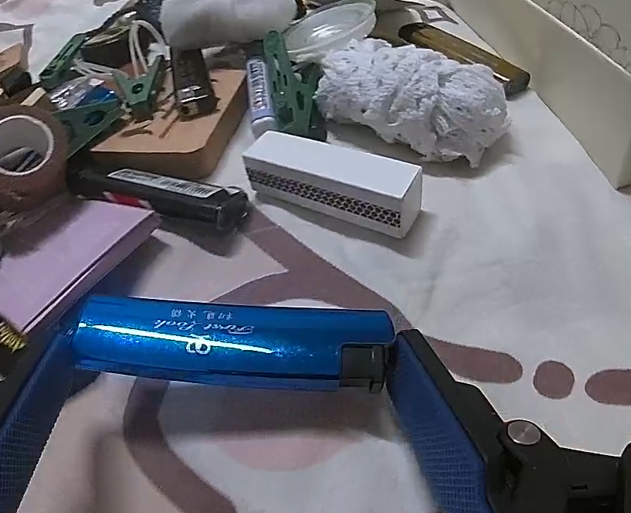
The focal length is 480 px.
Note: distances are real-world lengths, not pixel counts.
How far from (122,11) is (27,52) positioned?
0.418 ft

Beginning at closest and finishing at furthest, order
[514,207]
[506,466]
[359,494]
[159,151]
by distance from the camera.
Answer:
[506,466], [359,494], [514,207], [159,151]

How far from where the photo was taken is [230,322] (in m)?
0.11

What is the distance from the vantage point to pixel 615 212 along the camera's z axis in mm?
162

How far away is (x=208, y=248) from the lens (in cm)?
17.2

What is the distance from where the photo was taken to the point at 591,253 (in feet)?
0.49

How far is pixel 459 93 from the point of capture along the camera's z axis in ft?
0.54

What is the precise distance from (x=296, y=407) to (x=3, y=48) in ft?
1.46

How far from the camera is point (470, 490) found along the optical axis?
75 millimetres

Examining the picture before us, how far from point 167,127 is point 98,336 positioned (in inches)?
4.92

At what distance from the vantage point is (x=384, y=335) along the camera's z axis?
114 mm

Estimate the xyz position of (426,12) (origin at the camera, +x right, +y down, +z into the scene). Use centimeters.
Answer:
(7.9, -15.5, 27.8)

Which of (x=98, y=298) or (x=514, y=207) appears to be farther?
(x=514, y=207)

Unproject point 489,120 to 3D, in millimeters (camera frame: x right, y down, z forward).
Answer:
(68, -49, 168)

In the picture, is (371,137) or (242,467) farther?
(371,137)

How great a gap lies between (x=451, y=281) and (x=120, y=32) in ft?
0.85

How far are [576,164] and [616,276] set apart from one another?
6.0 cm

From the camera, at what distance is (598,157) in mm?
179

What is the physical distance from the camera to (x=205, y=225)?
179 mm

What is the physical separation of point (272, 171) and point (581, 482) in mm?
141

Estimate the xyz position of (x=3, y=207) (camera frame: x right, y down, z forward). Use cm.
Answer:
(-12.3, -1.8, 16.0)

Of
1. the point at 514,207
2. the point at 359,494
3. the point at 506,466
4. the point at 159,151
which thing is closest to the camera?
the point at 506,466
